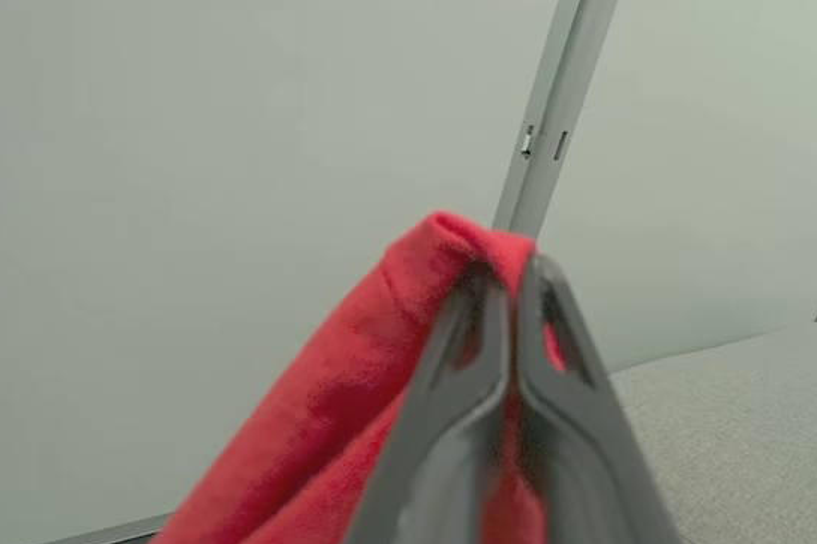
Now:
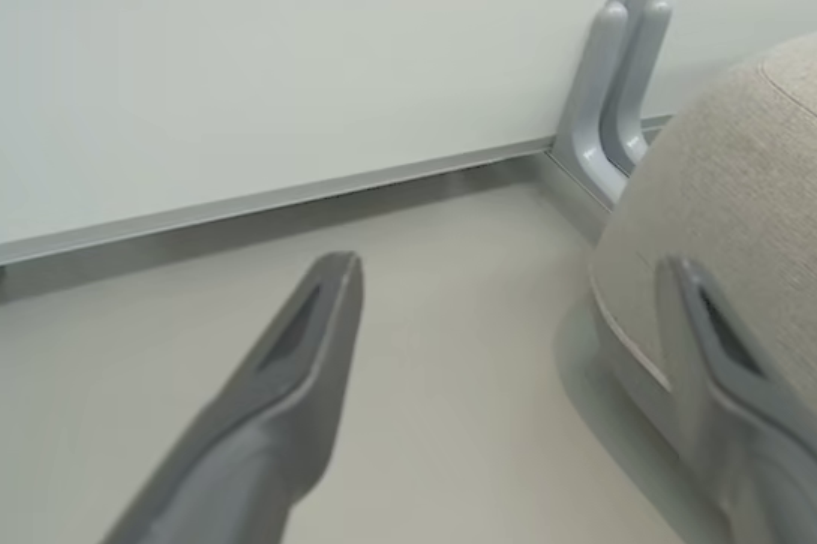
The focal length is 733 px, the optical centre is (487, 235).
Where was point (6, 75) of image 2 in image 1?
out of view
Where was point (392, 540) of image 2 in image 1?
out of view
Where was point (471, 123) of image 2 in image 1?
hidden
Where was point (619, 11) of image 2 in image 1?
hidden
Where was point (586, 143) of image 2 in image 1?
hidden
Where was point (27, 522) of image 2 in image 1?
out of view
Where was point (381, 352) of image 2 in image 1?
out of view
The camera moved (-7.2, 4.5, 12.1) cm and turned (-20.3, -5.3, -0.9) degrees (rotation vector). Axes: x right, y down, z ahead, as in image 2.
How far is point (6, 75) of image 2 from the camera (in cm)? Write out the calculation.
Same point in image 1: out of view, so can't triangulate
Depth ≈ 44.6 cm
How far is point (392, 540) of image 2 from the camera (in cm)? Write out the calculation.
Same point in image 1: out of view, so can't triangulate
Depth ≈ 50.9 cm
